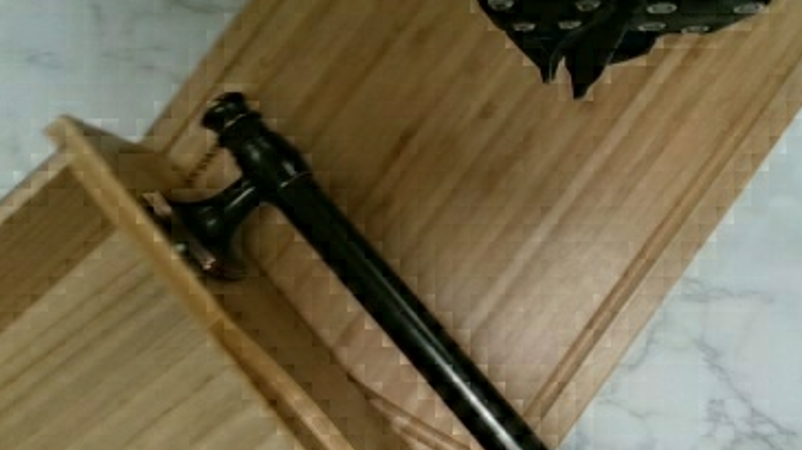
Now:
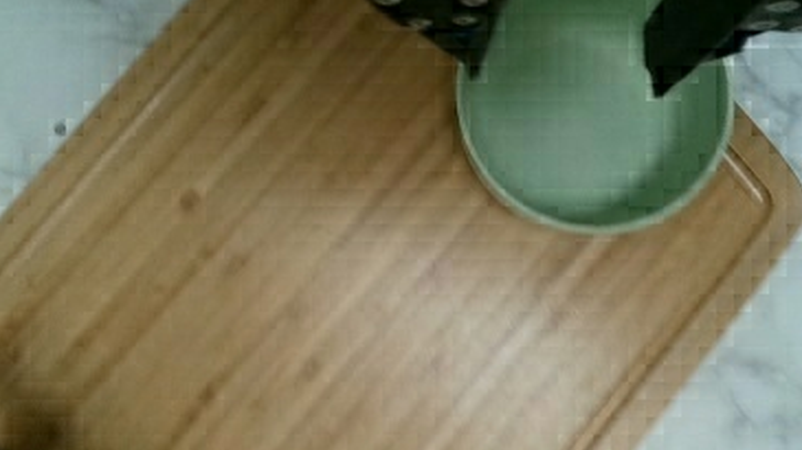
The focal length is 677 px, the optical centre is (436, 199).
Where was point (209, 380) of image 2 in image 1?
[407, 127]
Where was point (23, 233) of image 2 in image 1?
[254, 26]
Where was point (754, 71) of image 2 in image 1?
out of view
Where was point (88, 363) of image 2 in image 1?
[312, 121]
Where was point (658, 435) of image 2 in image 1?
[787, 152]
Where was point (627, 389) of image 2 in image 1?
[757, 107]
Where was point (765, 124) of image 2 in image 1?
out of view
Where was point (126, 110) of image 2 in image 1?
out of view
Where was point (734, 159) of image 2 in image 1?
out of view
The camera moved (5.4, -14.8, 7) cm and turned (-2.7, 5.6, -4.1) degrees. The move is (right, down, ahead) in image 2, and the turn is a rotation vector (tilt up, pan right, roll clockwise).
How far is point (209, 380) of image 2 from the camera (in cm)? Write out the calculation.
Same point in image 1: (407, 127)
Lens distortion: small
With the camera's turn undone = (407, 127) rotated by (2.7, -5.6, 4.1) degrees = (346, 89)
Disparity in y = 89 - 380 = -291 px
Pixels from centre = 89 - 199 = -110 px
Depth = (focal length * move down - pixels from centre * move ahead) / disparity = (677 * (-14.8) - (-110) * 7) / (-291) = (-10019.6 - (-770)) / (-291) = -9249.6 / (-291) = 31.8 cm
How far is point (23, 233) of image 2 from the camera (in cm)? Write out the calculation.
Same point in image 1: (254, 26)
Lens distortion: small
With the camera's turn undone = (254, 26) rotated by (2.7, -5.6, 4.1) degrees = (193, -30)
Disparity in y = -30 - 233 = -263 px
Pixels from centre = -30 - 199 = -229 px
Depth = (focal length * move down - pixels from centre * move ahead) / disparity = (677 * (-14.8) - (-229) * 7) / (-263) = (-10019.6 - (-1603)) / (-263) = -8416.6 / (-263) = 32.0 cm
